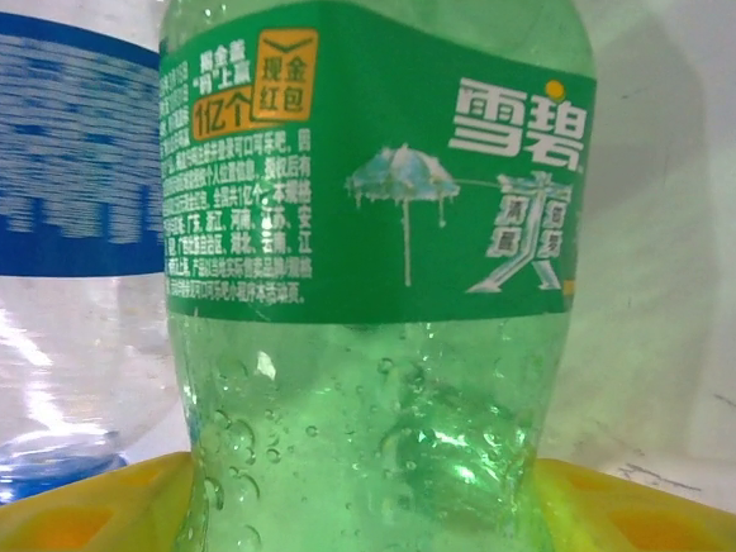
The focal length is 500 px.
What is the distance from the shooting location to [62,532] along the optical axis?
69 millimetres

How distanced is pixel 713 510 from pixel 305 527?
5.8 cm

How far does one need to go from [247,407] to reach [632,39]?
0.313 ft

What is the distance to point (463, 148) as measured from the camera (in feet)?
0.220

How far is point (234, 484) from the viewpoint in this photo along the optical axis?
74mm

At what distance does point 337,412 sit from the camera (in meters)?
0.070

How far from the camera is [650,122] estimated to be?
9.4 cm

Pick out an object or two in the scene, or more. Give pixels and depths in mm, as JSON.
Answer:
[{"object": "green bottle", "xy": [374, 365], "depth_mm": 70}]

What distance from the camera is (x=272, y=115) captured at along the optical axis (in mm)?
65

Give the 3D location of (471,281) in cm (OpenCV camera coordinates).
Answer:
(1.5, 0.1, 7.0)

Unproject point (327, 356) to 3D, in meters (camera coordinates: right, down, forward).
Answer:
(-0.006, 0.011, 0.070)

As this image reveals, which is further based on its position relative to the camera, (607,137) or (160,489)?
(607,137)

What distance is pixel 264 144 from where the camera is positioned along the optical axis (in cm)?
6.6

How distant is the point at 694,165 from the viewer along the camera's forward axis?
0.302 feet

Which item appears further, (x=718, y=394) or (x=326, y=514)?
(x=718, y=394)

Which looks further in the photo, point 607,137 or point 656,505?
point 607,137

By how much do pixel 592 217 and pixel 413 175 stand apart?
0.163 ft

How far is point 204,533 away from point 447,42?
0.264ft
